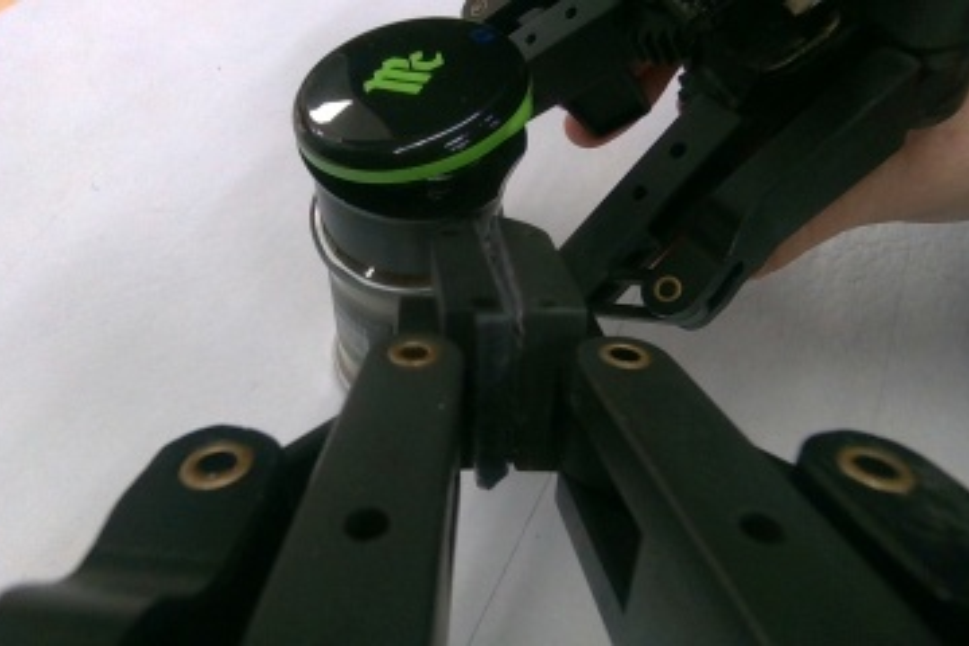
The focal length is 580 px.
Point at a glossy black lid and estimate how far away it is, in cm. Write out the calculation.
Location: (413, 100)
Edges: (297, 124), (527, 78)
Size in pixels = sqrt((527 - 297)**2 + (124 - 78)**2) = 235 px
True size ~ 3.8 cm
Distance = focal length * true size / size in pixels = 580 * 3.8 / 235 = 9.4 cm
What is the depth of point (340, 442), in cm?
6.4
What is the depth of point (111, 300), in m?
0.194
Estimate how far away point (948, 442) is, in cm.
19.7
